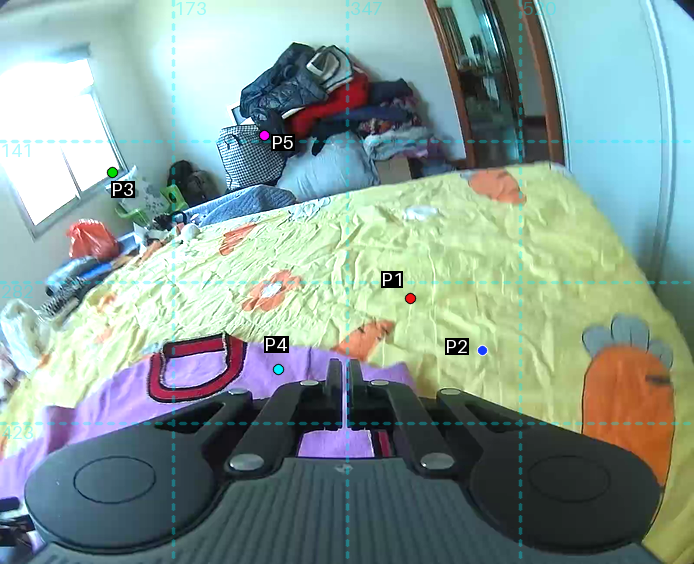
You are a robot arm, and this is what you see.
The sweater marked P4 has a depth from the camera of 33.6 cm.
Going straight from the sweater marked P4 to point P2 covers 20.8 cm.
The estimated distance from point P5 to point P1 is 186.7 cm.
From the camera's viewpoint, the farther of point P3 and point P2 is point P3.
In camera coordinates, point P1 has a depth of 36.2 cm.
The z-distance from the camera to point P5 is 183.4 cm.
